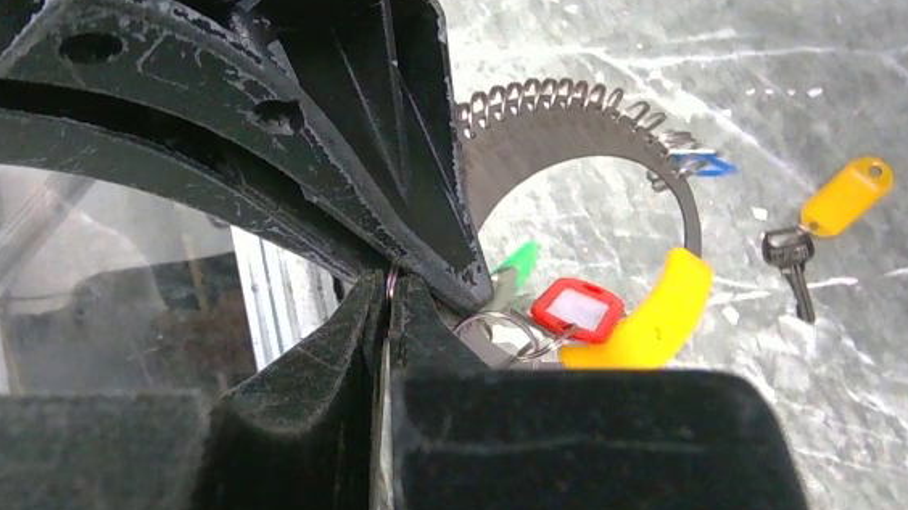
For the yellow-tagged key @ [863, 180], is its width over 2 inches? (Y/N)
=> N
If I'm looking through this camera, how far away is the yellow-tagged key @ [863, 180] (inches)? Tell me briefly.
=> It's roughly 12.8 inches from the lens.
